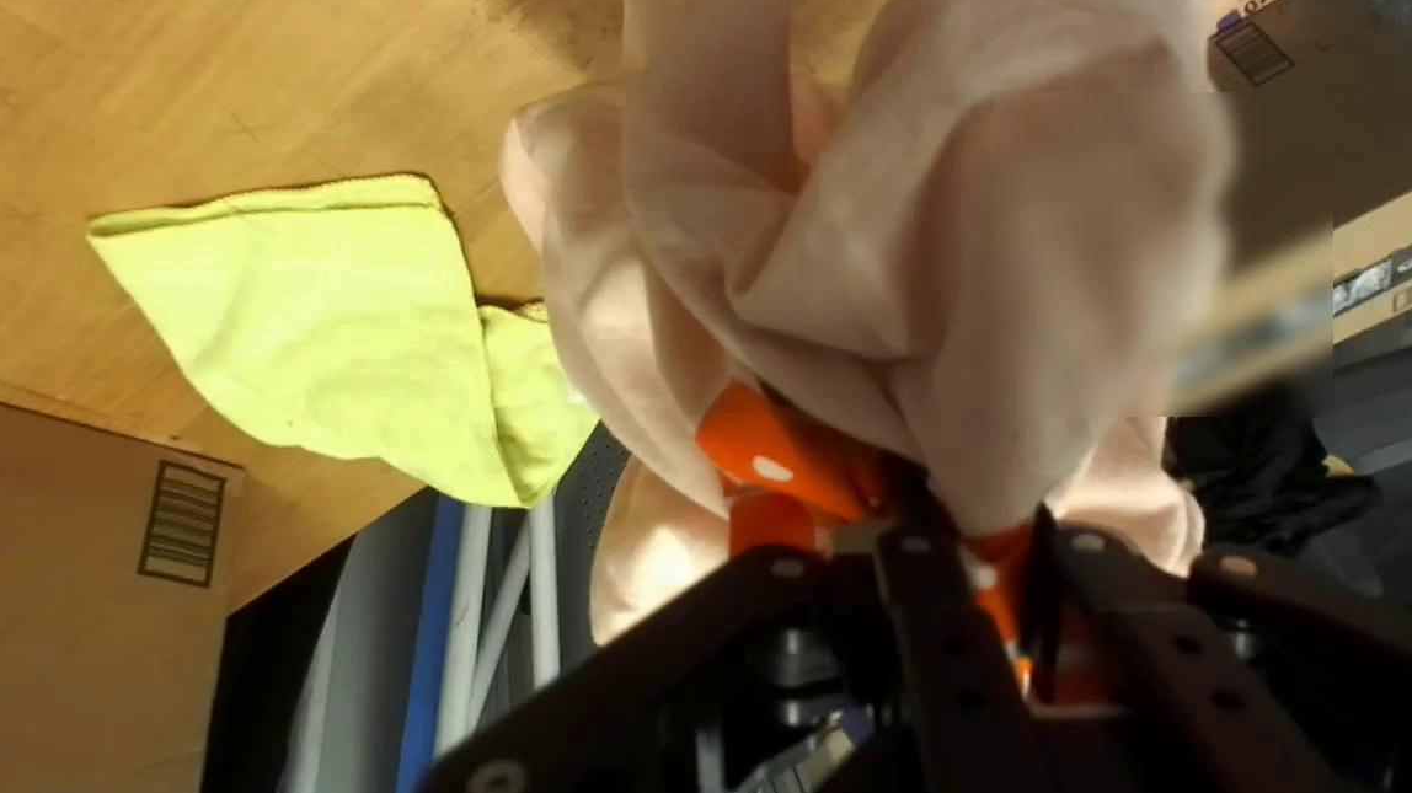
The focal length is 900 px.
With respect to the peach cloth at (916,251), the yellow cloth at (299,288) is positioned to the left in the frame.
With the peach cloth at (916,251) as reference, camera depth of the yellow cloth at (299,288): farther.
